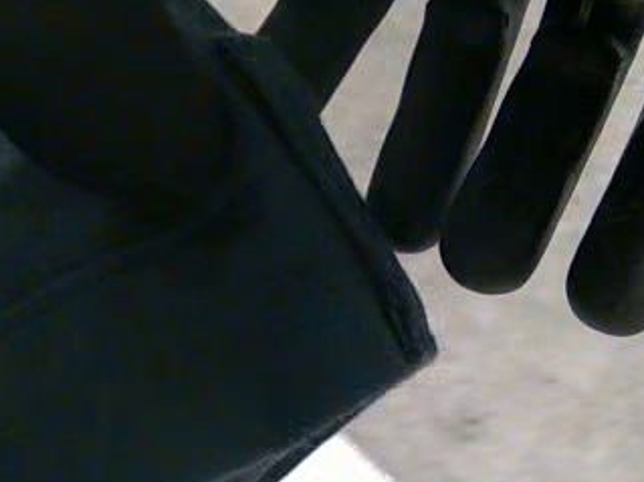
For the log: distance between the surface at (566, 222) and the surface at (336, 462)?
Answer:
Around 23.9 cm
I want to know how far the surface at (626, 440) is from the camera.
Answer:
Around 53.7 cm
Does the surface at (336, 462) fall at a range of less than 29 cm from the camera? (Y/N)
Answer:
N
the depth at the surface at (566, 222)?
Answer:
Around 55.8 cm
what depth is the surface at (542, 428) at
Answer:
Around 55.9 cm
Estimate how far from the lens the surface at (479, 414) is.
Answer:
Around 57.6 cm
